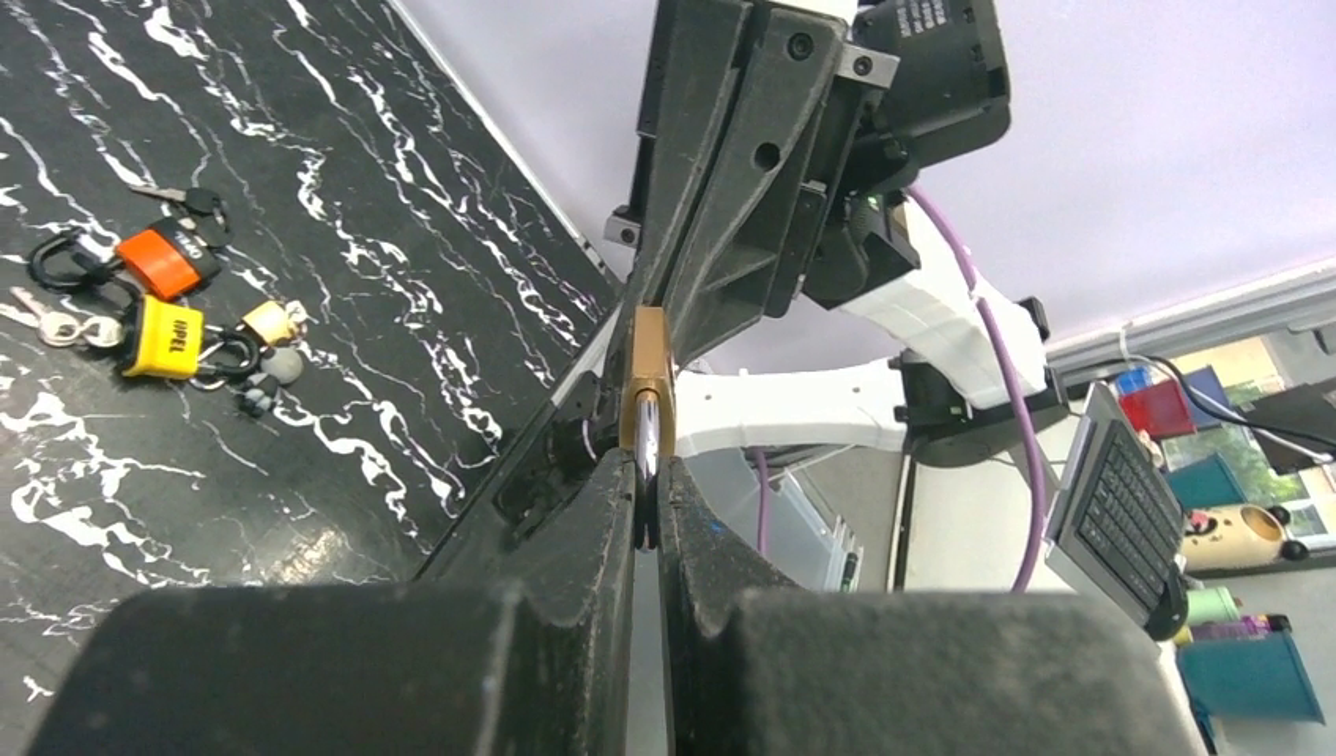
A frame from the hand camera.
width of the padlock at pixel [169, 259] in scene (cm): 4
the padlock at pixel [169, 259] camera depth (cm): 44
